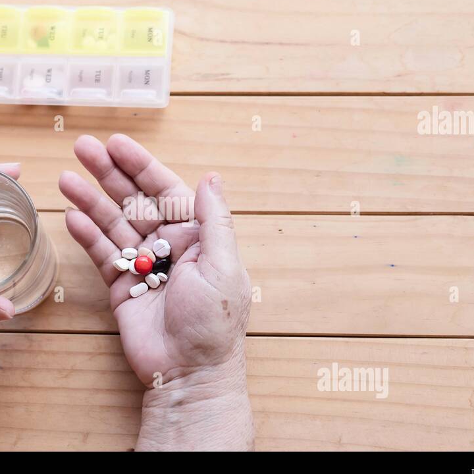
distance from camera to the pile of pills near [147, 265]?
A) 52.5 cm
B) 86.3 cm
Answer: A
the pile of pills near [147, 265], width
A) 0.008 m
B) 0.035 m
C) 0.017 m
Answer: B
